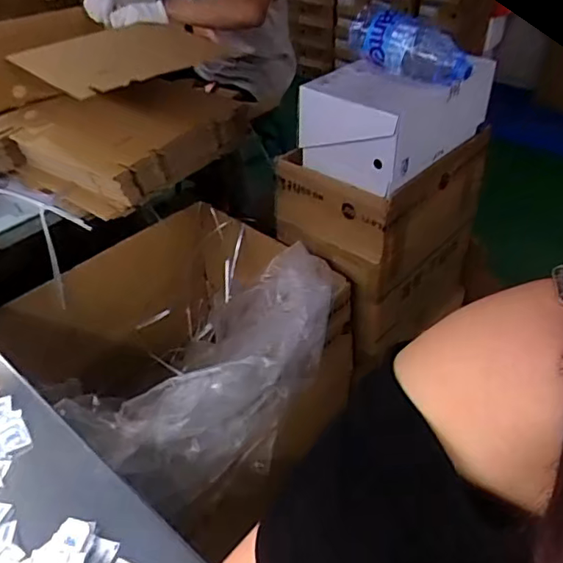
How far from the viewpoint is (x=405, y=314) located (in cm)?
123.3

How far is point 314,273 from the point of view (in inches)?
41.84

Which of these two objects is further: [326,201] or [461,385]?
[326,201]

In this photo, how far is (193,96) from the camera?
110.4cm

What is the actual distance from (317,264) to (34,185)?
2.040 ft

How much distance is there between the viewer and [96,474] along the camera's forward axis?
0.644 m

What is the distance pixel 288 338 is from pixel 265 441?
0.664ft

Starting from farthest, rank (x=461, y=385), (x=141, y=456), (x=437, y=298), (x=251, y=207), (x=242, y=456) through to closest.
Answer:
(x=251, y=207), (x=437, y=298), (x=242, y=456), (x=141, y=456), (x=461, y=385)

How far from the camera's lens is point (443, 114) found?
101.2 centimetres

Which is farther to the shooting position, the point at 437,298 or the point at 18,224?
the point at 437,298

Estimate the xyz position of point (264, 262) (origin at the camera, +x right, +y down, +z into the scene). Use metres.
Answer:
(-0.040, -0.045, 1.275)

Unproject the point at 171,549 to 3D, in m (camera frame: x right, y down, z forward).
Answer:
(-0.114, 0.279, 0.573)

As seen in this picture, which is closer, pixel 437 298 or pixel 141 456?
pixel 141 456

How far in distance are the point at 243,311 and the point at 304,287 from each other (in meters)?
0.231

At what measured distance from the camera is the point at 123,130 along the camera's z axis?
3.515 feet

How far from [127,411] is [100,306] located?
42.4cm

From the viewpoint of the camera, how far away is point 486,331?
0.232 metres

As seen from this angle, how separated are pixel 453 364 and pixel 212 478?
802 millimetres

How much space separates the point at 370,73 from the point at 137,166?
48.0 cm

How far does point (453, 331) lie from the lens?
244 millimetres

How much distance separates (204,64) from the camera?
4.762ft

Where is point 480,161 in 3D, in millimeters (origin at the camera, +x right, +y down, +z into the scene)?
(433, -262, 1199)

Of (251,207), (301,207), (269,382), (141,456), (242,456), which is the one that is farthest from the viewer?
(251,207)
